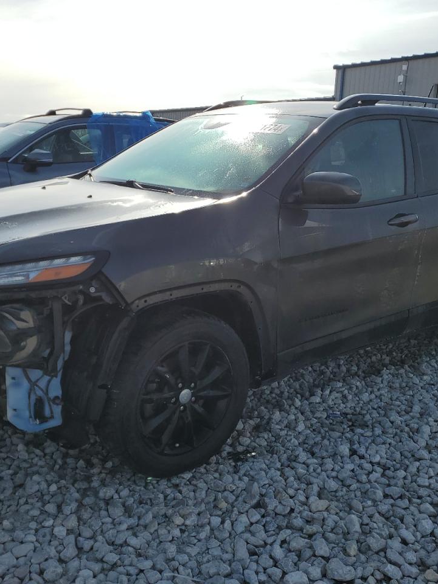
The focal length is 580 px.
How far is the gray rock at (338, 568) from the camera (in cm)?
232.8
